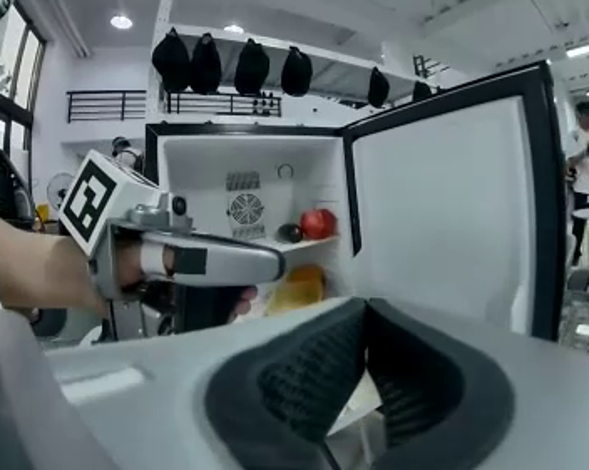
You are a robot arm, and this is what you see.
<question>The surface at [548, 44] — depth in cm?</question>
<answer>179.4 centimeters</answer>
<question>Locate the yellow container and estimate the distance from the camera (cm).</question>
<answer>[300, 288], 71.0 centimeters</answer>
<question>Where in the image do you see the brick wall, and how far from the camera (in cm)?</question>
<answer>not visible</answer>
